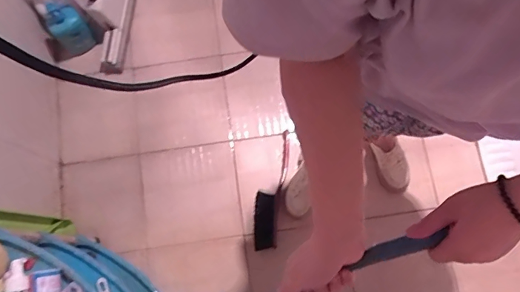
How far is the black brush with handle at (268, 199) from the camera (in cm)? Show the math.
Opposite edges: (284, 131), (265, 249)
Actual size: about 36.6 cm
Apparent size = sqrt((284 - 265)^2 + (249 - 131)^2) = 120 px
Focal length: about 440 px
Distance from the camera = focal length * actual size / apparent size = 440 * 36.6 / 120 = 134.2 cm
